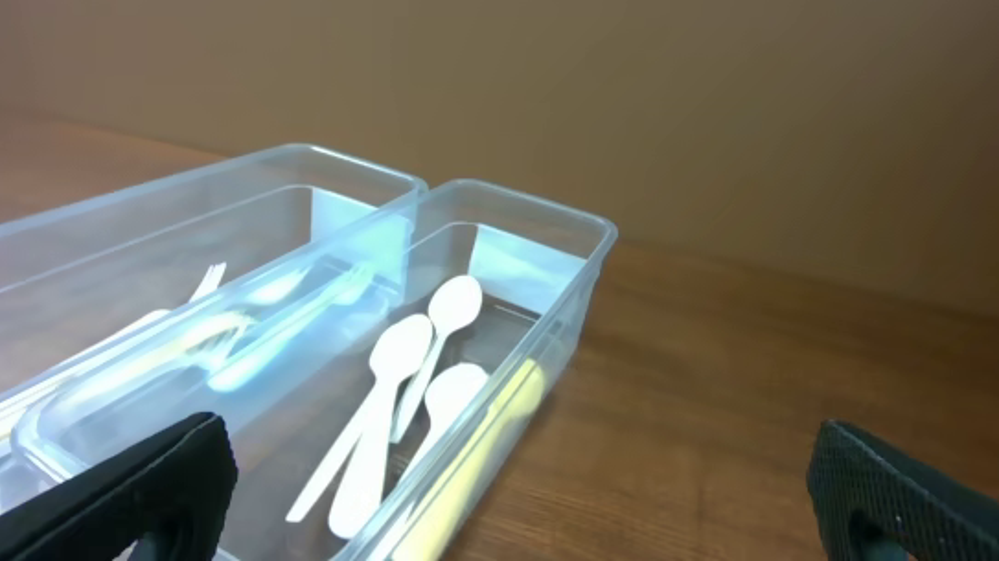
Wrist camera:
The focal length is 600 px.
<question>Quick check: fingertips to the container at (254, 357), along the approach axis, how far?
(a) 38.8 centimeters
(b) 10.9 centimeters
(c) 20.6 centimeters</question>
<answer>(c)</answer>
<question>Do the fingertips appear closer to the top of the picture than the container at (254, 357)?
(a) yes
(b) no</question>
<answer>(b)</answer>
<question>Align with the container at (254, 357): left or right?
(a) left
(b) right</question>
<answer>(a)</answer>
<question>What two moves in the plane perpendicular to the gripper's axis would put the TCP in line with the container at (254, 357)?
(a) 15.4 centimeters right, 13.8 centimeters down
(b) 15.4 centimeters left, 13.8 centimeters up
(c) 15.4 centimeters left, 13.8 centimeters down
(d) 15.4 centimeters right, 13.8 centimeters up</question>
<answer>(c)</answer>
